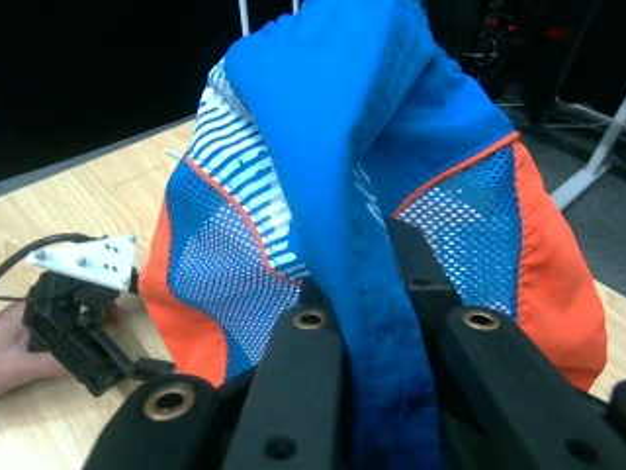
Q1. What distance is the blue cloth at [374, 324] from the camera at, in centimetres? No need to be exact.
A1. 7 cm

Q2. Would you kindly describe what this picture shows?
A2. A black gripper holds a blue and orange fabric item with mesh panels and a striped section above a light wooden surface, with a hand and a black device with a white plate at the left.

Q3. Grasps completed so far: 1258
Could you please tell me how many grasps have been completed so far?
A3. 1258 grasps

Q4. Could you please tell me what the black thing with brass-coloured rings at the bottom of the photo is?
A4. A gripper

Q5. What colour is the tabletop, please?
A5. Light wood brown

